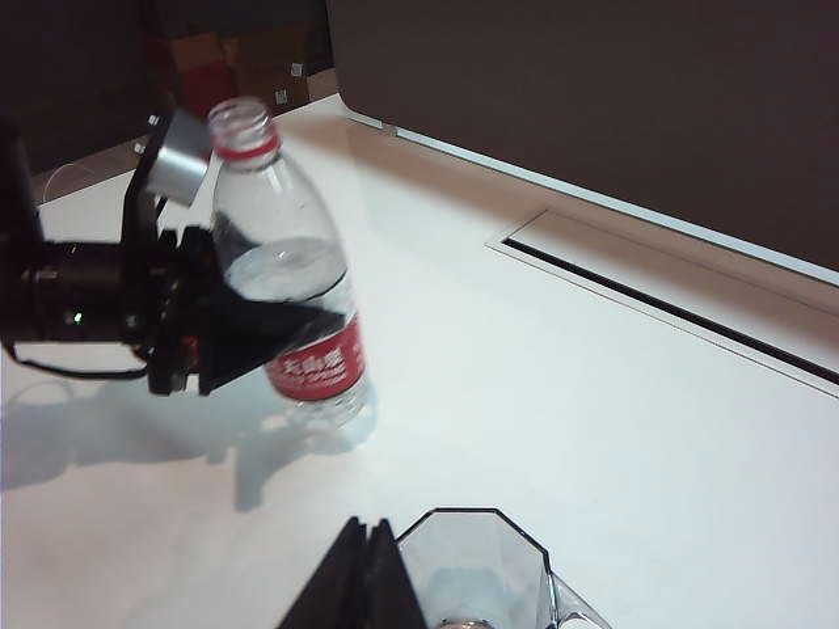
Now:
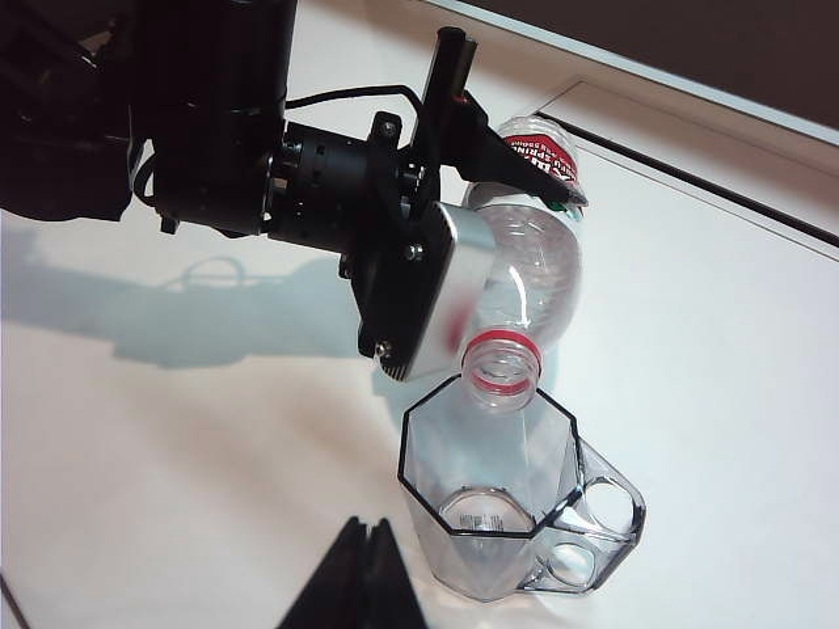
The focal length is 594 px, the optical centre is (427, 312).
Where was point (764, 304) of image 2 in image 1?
[728, 423]
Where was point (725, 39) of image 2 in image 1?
[674, 176]
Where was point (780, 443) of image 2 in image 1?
[751, 564]
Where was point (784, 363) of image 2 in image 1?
[750, 482]
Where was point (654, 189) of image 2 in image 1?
[619, 311]
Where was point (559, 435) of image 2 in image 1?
[533, 567]
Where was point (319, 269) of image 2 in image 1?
hidden
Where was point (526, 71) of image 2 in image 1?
[498, 202]
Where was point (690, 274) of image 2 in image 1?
[656, 393]
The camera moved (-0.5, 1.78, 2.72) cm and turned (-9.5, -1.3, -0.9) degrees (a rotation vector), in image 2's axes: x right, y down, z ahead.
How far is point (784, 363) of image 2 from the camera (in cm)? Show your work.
Match in image 1: (750, 482)
Lens distortion: small
With the camera's turn undone = (750, 482) rotated by (9.5, 1.3, 0.9) degrees = (755, 386)
Parallax in x = 755 − 784 = -29 px
Pixels from centre = 755 − 427 = 328 px
Depth = (focal length × move right − pixels from centre × move ahead) ÷ parallax = (594 × (-0.5) − 328 × 2.72) ÷ (-29) = (-297 − 892.16) ÷ (-29) = -1189.16 ÷ (-29) = 41.0 cm
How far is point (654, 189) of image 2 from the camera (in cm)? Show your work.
Match in image 1: (619, 311)
Lens distortion: small
With the camera's turn undone = (619, 311) rotated by (9.5, 1.3, 0.9) degrees = (638, 214)
Parallax in y = 214 − 189 = 25 px
Pixels from centre = 214 − 312 = -98 px
Depth = (focal length × move down − pixels from centre × move ahead) ÷ parallax = (594 × 1.78 − (-98) × 2.72) ÷ 25 = (1057.32 − (-266.56)) ÷ 25 = 1323.88 ÷ 25 = 53.0 cm
